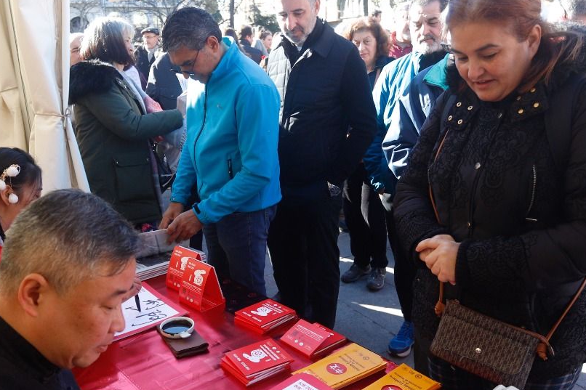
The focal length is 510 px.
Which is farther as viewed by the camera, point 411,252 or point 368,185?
point 368,185

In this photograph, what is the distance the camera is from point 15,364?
0.85m

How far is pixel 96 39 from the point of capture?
309 centimetres

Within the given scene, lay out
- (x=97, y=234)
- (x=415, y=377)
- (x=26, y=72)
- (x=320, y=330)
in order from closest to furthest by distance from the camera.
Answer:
1. (x=97, y=234)
2. (x=415, y=377)
3. (x=320, y=330)
4. (x=26, y=72)

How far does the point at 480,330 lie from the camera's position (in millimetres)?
1449

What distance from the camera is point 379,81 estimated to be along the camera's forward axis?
11.4 ft

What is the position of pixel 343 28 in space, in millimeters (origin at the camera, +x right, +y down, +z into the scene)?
(413, -1411, 4602)

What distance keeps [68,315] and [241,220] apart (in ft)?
5.56

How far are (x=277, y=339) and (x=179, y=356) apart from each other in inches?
13.0

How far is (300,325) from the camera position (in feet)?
5.58

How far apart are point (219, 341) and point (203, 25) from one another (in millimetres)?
1435

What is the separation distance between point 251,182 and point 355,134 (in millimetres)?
801

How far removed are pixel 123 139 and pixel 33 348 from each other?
2.36 meters

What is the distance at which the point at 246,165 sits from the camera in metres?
2.42

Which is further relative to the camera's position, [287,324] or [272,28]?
[272,28]

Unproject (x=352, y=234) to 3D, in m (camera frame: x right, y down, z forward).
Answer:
(0.48, 0.35, 4.31)

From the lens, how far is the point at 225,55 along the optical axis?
2.44m

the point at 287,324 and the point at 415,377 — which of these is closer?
the point at 415,377

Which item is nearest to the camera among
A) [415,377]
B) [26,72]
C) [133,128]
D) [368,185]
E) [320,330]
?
[415,377]

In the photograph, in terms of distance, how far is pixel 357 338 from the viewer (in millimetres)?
3417

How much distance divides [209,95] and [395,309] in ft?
7.32

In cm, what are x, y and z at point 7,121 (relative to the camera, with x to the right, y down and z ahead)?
(-156, -39, 274)

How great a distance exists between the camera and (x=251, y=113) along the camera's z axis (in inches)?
94.3
